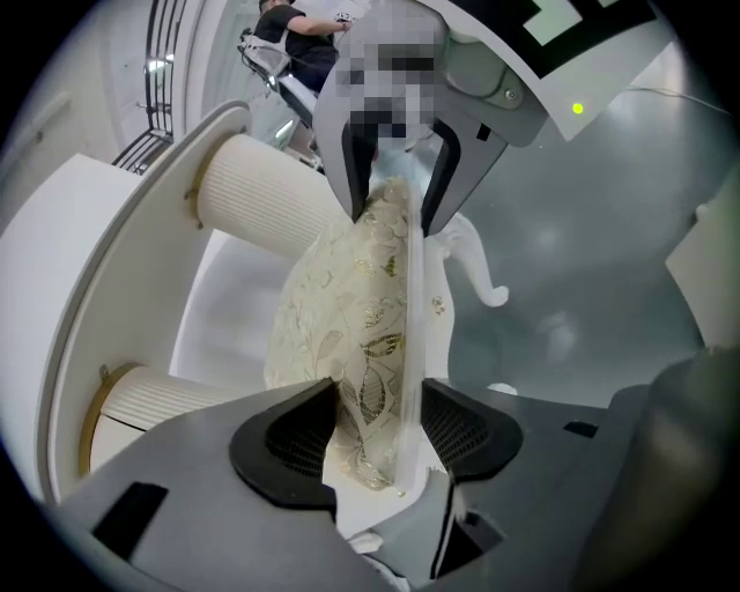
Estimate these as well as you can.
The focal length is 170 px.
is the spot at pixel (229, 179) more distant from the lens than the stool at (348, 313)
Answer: Yes
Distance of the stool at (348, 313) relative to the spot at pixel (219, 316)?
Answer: 70.3 cm
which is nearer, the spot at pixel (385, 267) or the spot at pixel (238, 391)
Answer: The spot at pixel (385, 267)
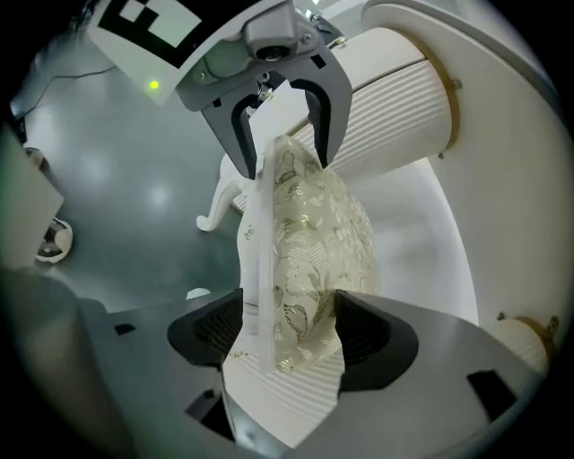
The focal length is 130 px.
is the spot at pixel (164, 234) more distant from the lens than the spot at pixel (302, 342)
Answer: Yes
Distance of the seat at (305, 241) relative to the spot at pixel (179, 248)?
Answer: 45.5 cm
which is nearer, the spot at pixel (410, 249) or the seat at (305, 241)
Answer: The seat at (305, 241)
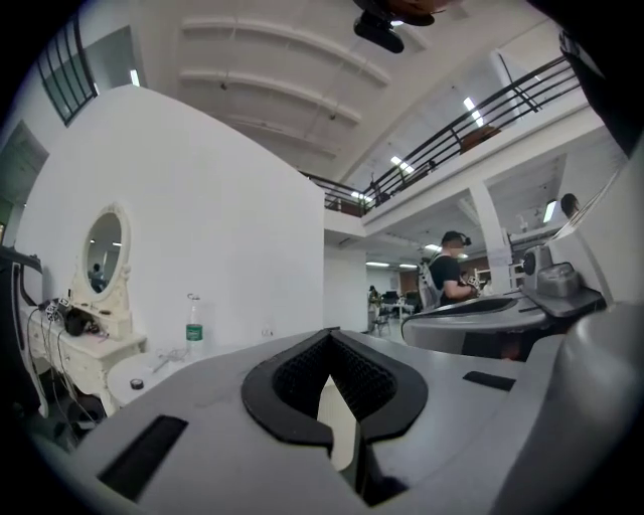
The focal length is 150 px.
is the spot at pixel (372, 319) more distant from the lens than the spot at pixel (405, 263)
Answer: No
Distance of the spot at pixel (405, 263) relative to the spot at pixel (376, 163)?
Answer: 410.3 cm
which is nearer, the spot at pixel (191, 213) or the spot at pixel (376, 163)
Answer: The spot at pixel (191, 213)
